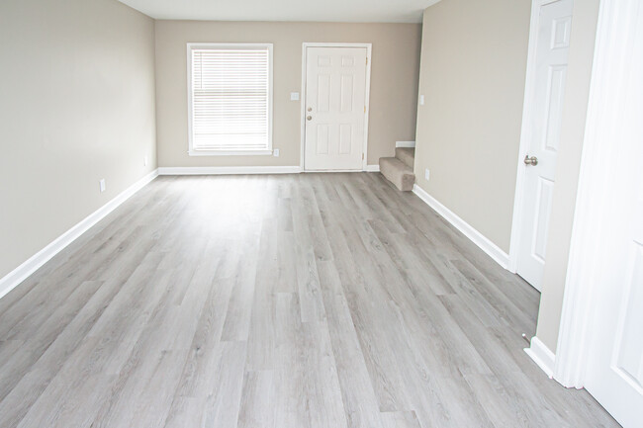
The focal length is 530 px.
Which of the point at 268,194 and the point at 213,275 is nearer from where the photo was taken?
the point at 213,275

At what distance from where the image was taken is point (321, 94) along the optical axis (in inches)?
315

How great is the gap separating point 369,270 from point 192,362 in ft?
5.76

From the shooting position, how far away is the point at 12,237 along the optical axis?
3.62 meters

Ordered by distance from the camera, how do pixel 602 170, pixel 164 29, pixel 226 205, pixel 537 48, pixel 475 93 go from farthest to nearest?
pixel 164 29 → pixel 226 205 → pixel 475 93 → pixel 537 48 → pixel 602 170

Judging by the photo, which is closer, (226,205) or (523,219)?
(523,219)

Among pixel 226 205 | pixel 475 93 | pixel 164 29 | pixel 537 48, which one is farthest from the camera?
pixel 164 29

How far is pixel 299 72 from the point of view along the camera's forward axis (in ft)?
25.8

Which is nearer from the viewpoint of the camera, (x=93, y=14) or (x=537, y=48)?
(x=537, y=48)

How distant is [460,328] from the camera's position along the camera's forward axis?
3113 millimetres

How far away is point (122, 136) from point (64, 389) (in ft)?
14.0

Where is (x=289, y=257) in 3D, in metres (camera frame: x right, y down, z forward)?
(-0.26, 0.36, 4.33)

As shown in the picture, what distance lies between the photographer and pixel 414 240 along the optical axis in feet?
15.9

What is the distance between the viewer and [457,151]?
5414 mm

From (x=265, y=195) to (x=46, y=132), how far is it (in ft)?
9.61

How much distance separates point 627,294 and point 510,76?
2.40m

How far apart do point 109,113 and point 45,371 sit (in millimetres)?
3747

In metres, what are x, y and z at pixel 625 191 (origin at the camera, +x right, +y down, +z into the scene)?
(1.29, -0.10, 2.23)

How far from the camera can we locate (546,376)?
261 cm

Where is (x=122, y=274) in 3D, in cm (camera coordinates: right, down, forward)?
(-147, 44, 388)

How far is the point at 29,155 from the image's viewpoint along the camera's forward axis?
12.7ft

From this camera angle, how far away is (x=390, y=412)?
2.30 metres

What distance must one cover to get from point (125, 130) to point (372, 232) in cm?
328
